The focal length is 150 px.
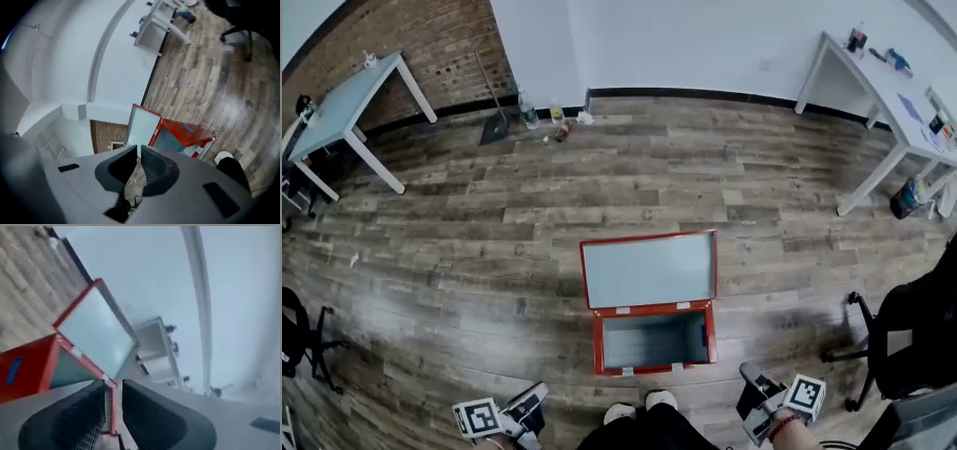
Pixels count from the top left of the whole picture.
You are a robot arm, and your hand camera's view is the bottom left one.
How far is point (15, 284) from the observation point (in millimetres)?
670

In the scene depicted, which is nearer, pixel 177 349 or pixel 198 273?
pixel 198 273

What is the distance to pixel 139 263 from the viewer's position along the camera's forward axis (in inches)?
61.70

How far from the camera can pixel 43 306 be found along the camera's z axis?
956 millimetres

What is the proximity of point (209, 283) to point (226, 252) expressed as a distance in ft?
1.313

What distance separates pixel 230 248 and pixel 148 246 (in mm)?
933

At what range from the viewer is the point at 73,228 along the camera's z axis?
1097 mm

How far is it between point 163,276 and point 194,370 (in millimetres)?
1813

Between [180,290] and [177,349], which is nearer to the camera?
[180,290]

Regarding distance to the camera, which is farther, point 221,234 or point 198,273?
point 198,273

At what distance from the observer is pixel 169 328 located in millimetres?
2207

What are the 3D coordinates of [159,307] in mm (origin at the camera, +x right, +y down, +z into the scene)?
(260, -397, 1962)

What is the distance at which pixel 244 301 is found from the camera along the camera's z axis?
1851 mm

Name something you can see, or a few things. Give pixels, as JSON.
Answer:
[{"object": "fire extinguisher box", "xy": [5, 377]}]

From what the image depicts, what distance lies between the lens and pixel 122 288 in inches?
68.95

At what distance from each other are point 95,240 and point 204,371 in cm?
274.1

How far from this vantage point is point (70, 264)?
1384 millimetres

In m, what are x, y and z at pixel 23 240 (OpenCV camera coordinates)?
(-0.804, -0.668, 0.685)
